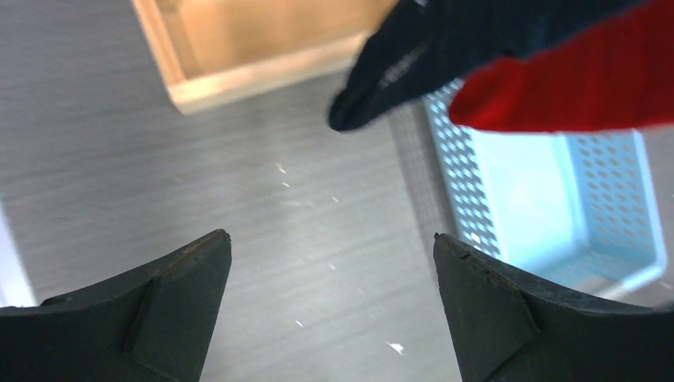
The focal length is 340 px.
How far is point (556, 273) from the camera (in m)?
0.43
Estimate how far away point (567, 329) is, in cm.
6.2
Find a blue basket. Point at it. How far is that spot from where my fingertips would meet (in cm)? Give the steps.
Where the fingertips would meet: at (331, 234), depth ~ 14.9 cm
Blue basket: at (551, 192), depth ~ 44.5 cm
Forward = object depth - fingertip depth = 44.5 - 14.9 = 29.6 cm
Right of the fingertips ~ 28.2 cm
Down from the fingertips ~ -1.8 cm
Distance = sqrt(forward**2 + right**2 + down**2) = sqrt(29.6**2 + 28.2**2 + (-1.8)**2) = 40.9 cm
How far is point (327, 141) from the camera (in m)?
0.37
